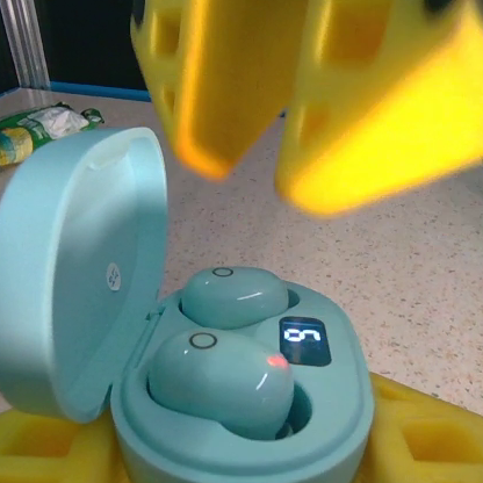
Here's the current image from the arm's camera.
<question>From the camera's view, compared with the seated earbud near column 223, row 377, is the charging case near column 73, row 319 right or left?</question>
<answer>Left</answer>
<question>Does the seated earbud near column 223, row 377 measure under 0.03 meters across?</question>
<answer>Yes</answer>
